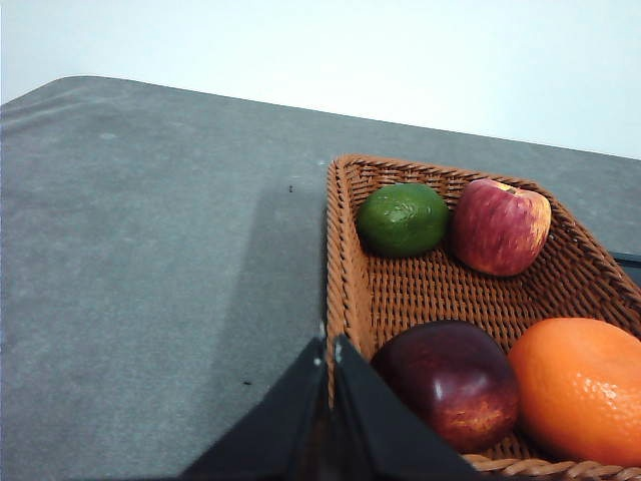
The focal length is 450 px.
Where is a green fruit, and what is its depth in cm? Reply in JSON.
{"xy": [403, 219], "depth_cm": 33.6}
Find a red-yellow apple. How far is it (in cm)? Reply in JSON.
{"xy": [500, 226], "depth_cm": 33.1}
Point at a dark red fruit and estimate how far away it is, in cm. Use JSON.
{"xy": [453, 381], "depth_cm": 19.2}
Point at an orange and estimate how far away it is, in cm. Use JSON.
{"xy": [581, 385], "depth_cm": 20.5}
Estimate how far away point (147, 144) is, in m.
0.51
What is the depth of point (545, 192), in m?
0.40
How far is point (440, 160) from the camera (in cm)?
61.4
